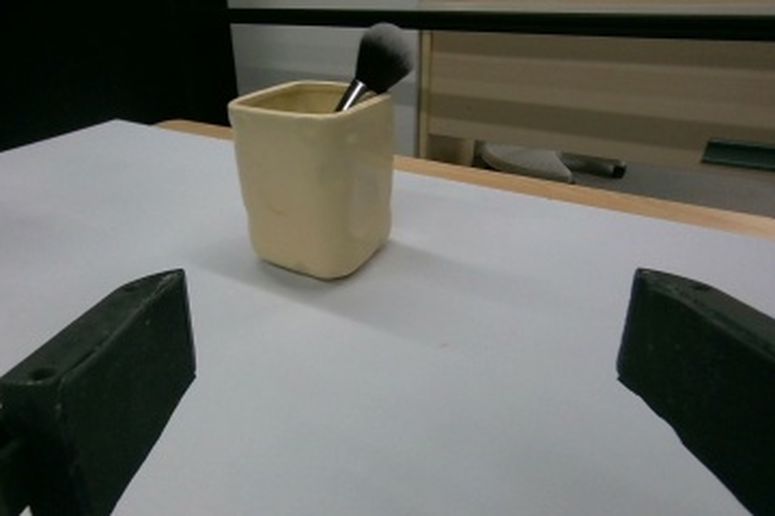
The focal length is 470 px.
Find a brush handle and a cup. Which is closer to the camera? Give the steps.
Brush handle: pixel (358, 91), depth: about 28.6 cm
Cup: pixel (313, 151), depth: about 25.4 cm
Compare the depths: 25.4 < 28.6
Closer: cup
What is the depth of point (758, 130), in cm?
112.6
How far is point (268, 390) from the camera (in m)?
0.228
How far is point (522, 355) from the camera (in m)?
0.244
